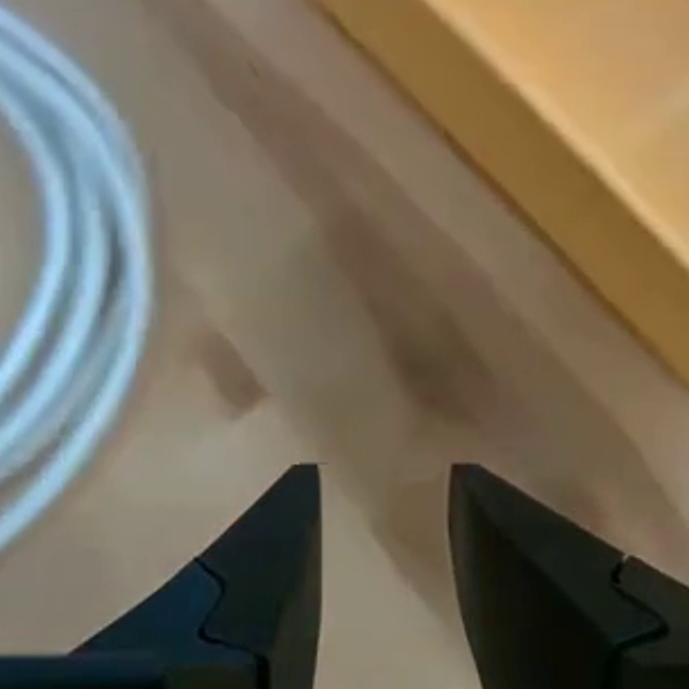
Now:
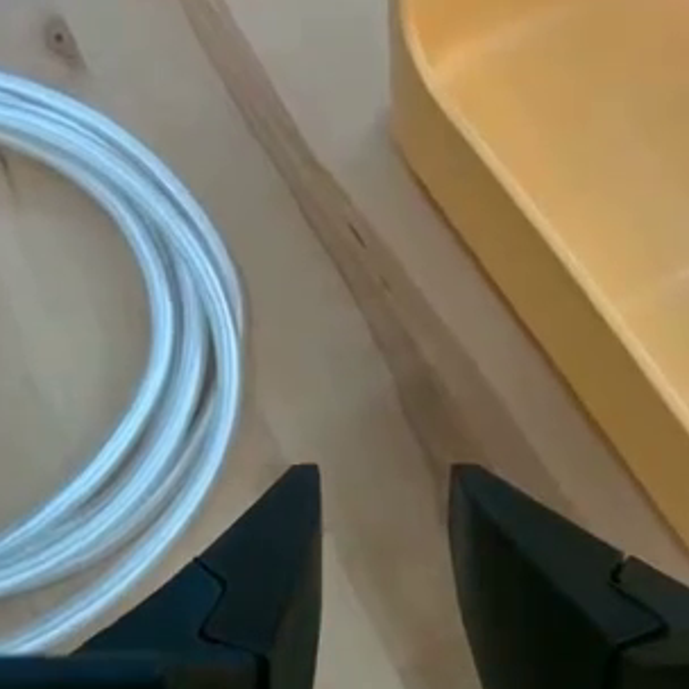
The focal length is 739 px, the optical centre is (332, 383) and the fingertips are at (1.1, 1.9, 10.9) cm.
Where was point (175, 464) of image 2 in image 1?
[91, 352]
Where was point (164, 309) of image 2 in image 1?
[57, 198]
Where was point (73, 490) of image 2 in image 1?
out of view
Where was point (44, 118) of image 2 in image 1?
out of view
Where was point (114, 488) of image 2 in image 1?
[30, 385]
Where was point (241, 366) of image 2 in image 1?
[151, 238]
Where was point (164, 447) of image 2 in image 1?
[76, 336]
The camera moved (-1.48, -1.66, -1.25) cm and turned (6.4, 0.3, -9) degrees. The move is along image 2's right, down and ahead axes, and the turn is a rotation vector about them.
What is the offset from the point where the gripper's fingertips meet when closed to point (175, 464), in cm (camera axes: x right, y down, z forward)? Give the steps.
In image 1: (91, 352)
Lens distortion: small
Without the rotation = (91, 352) rotated by (-6.4, -0.3, 9) degrees = (88, 397)
Shift in x = 88 - 175 = -87 px
Pixels from centre = 88 - 332 = -244 px
Depth = (focal length · move right - pixels from centre · move ahead) / shift = (739 · (-1.48) - (-244) · (-1.25)) / (-87) = (-1093.72 - 305) / (-87) = -1398.72 / (-87) = 16.1 cm
Right of the camera = (x - centre x) · depth / focal length = (175 - 332) · 16.1 / 739 = -3.4 cm
Down from the camera = (y - centre y) · depth / focal length = (464 - 383) · 16.1 / 739 = 1.8 cm
From the fingertips = (right, down, depth) - fingertips = (-3.4, 1.8, 16.1) - (1.1, 1.9, 10.9) = (-4.5, -0.1, 5.2) cm
Between the fingers? no
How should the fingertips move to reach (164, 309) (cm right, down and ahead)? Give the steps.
In image 1: (57, 198)
Lens distortion: small
Without the rotation = (57, 198) rotated by (-6.4, -0.3, 9) degrees = (85, 243)
Shift in x = 85 - 164 = -79 px
Pixels from centre = 85 - 332 = -247 px
Depth = (focal length · move right - pixels from centre · move ahead) / shift = (739 · (-1.48) - (-247) · (-1.25)) / (-79) = (-1093.72 - 308.75) / (-79) = -1402.47 / (-79) = 17.8 cm
Right of the camera = (x - centre x) · depth / focal length = (164 - 332) · 17.8 / 739 = -4.0 cm
Down from the camera = (y - centre y) · depth / focal length = (309 - 383) · 17.8 / 739 = -1.8 cm
From the fingertips = (right, down, depth) - fingertips = (-4.0, -1.8, 17.8) - (1.1, 1.9, 10.9) = (-5.1, -3.7, 6.9) cm
Between the fingers? no
